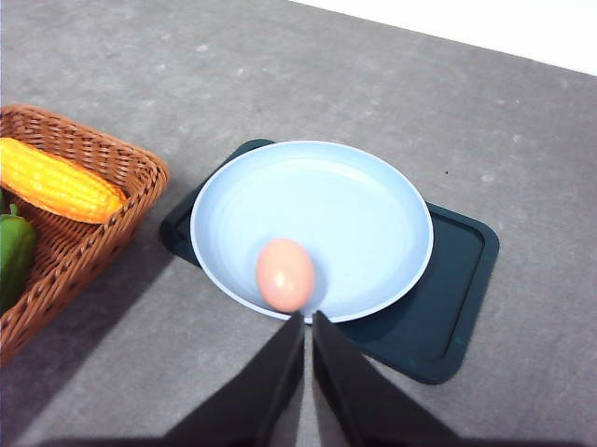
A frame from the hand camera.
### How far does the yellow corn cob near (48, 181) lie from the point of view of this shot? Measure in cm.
I'd estimate 33.8 centimetres.

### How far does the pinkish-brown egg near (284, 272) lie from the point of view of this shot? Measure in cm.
I'd estimate 29.7 centimetres.

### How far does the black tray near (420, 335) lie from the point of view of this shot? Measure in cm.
I'd estimate 31.6 centimetres.

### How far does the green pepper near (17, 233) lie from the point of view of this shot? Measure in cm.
I'd estimate 31.6 centimetres.

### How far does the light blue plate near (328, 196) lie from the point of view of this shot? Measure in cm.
I'd estimate 39.8 centimetres.

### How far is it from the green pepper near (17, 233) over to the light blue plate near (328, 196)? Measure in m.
approx 0.253 metres

